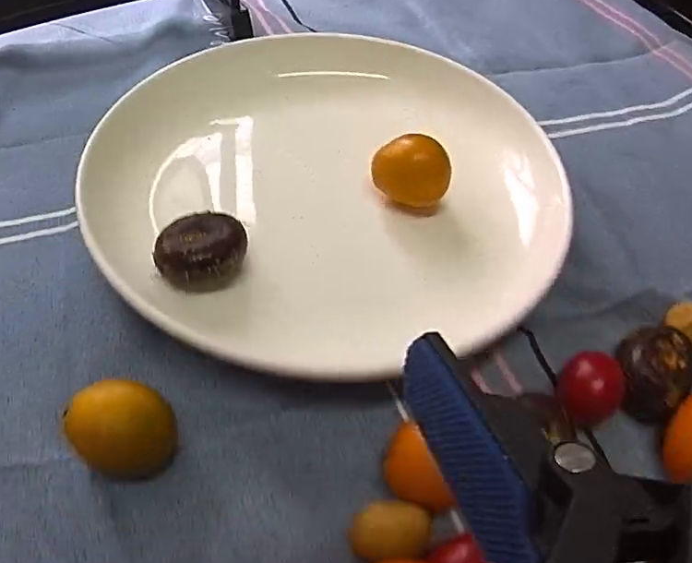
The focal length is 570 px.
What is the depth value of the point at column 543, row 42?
~45.0 cm.
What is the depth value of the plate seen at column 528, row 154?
~30.8 cm.
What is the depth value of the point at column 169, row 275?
~23.8 cm.
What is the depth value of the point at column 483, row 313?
~25.0 cm.
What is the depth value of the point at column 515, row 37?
~45.2 cm.
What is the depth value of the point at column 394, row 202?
~30.2 cm.
